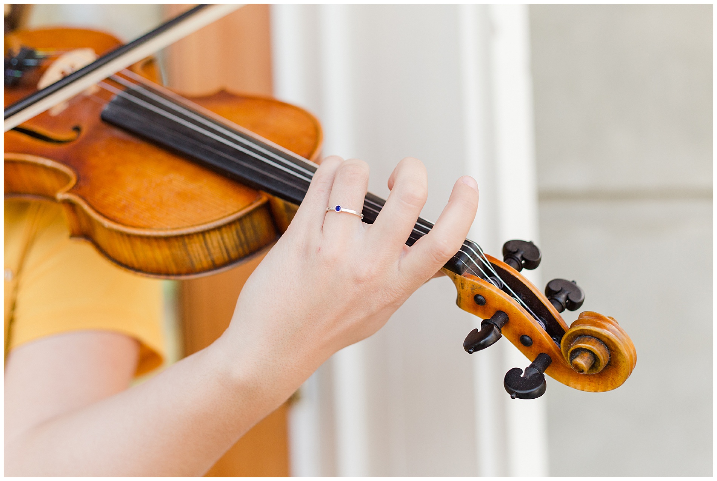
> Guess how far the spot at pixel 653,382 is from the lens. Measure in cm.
57.6
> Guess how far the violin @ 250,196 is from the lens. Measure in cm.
38.9
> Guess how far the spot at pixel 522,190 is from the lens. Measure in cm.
47.9
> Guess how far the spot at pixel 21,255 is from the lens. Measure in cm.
48.4
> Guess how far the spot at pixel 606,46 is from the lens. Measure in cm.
55.2
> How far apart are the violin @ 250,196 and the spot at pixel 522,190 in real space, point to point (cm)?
23.2
